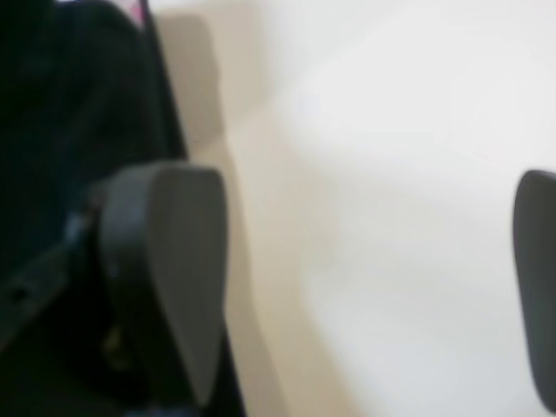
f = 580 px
<question>Point x=508, y=28 — depth? Roughly is fine. Reply in plain English.</question>
<answer>It's about 230 millimetres away.</answer>
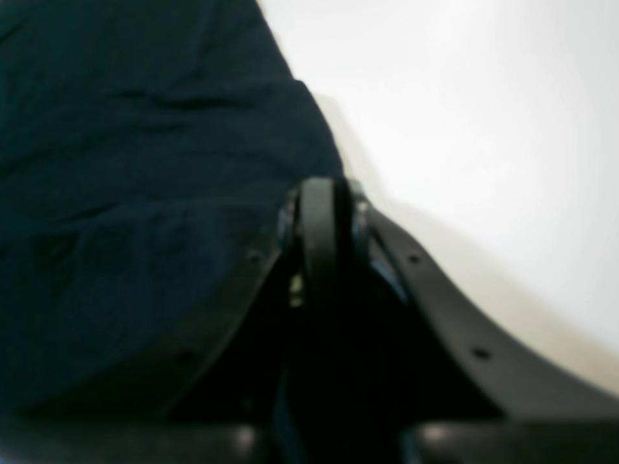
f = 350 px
<question>Point x=446, y=294 — depth? Roughly is fine. Reply in plain English.</question>
<answer>It's about 69 millimetres away.</answer>
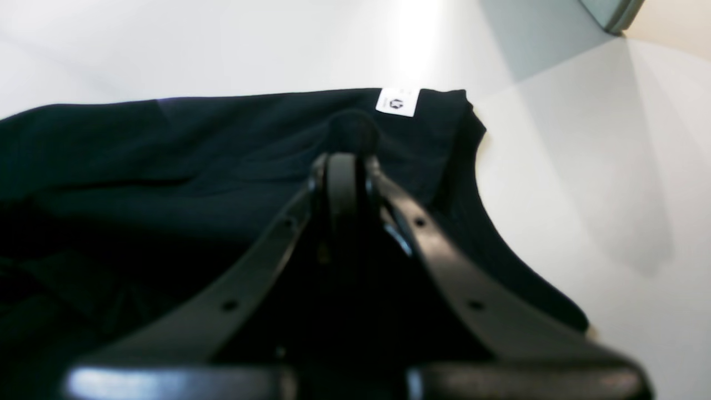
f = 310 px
<question>Point x=145, y=164 — depth? Roughly is fine. Reply in plain English.</question>
<answer>It's about 214 millimetres away.</answer>
